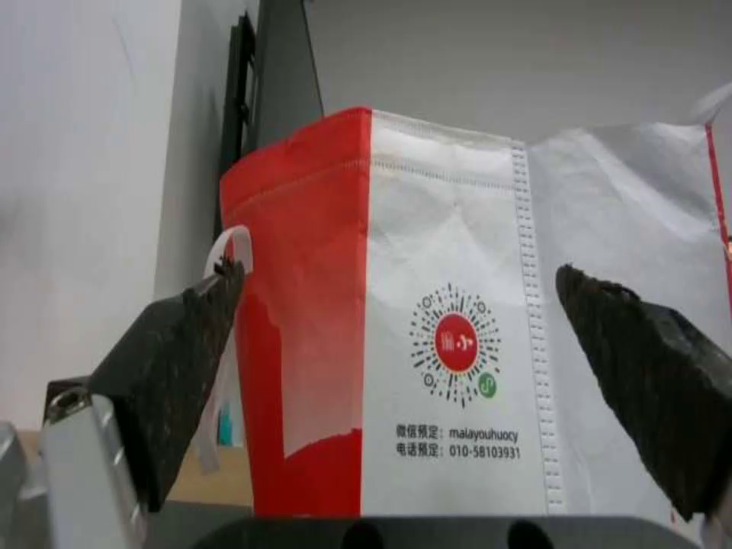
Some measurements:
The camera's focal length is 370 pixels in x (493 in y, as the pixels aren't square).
the bag near [457, 305] camera distance (centimetres): 18.4
depth of the surface at [713, 240] (centimetres): 19.2
measured depth of the surface at [168, 458] (centimetres): 8.1
distance the surface at [610, 351] to the bag near [457, 305] (centimetres): 9.0
the surface at [367, 45] depth value (centimetres): 204.1
